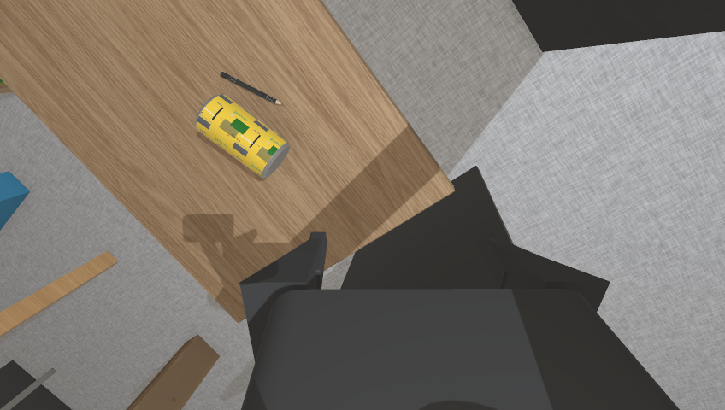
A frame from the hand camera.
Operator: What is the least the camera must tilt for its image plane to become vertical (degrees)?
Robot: 65
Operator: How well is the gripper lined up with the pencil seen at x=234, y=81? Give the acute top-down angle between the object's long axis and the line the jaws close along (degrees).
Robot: 24
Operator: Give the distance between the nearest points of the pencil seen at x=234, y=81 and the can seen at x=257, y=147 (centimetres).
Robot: 2.3
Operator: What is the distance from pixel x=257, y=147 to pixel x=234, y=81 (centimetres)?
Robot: 11.4
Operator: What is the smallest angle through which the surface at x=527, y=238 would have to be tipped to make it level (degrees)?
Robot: 0
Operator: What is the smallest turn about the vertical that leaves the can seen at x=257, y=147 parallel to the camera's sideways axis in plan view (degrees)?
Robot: 36
